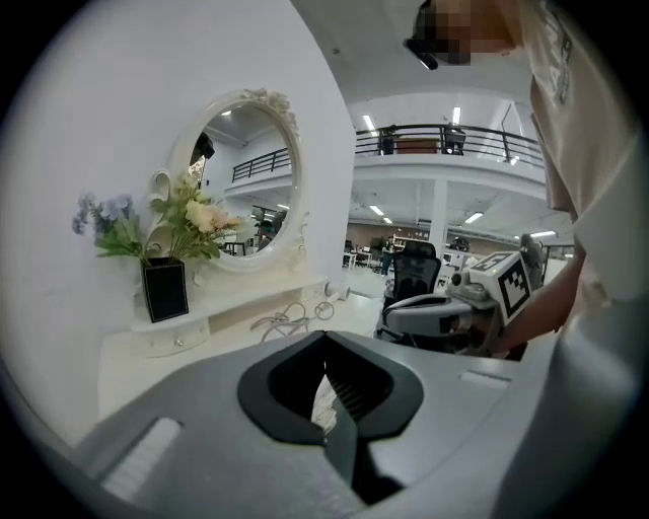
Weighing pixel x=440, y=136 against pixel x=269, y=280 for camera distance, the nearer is pixel x=269, y=280.
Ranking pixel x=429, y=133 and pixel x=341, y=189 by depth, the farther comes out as pixel x=429, y=133.
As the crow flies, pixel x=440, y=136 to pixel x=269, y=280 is 4.0 m.
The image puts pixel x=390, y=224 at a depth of 5.0 m.
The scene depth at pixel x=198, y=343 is 0.3 m.
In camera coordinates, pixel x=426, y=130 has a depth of 2.4 m.
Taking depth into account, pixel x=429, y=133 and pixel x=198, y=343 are 4.4 m apart.
